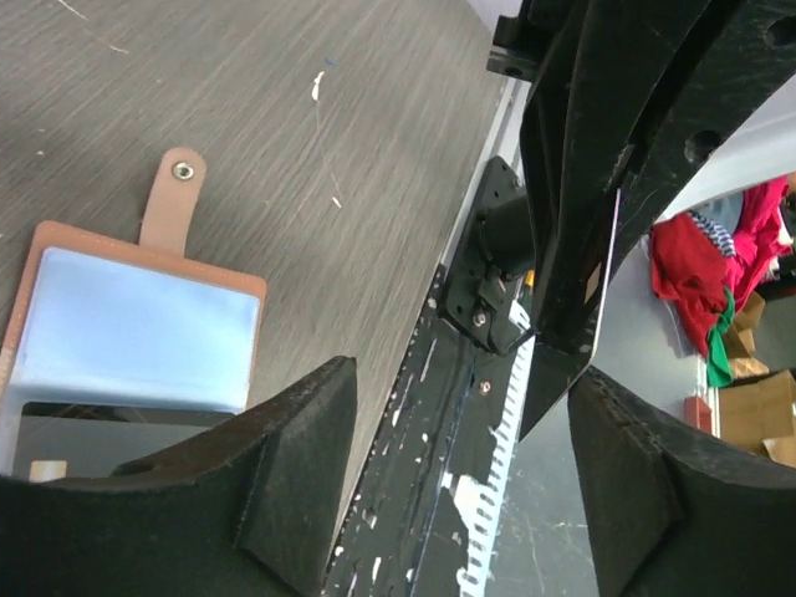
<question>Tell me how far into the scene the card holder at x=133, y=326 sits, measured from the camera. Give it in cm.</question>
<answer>The camera is 24.3 centimetres from the card holder at x=133, y=326.</answer>
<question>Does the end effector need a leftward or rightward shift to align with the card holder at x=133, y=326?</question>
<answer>Confirmed: left.</answer>
